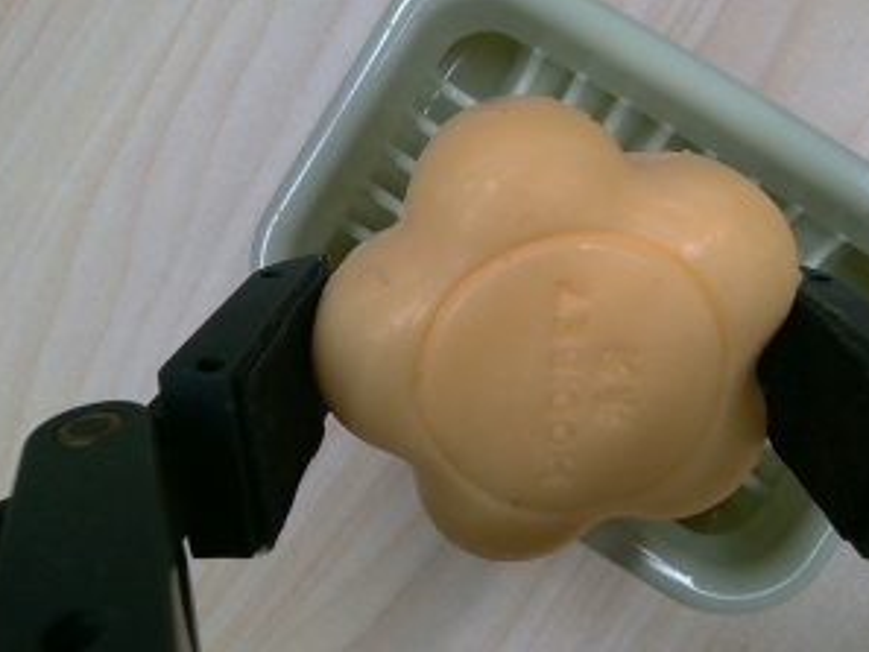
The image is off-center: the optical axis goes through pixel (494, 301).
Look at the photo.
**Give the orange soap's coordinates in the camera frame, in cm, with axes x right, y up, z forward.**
(0.7, -0.2, 7.5)

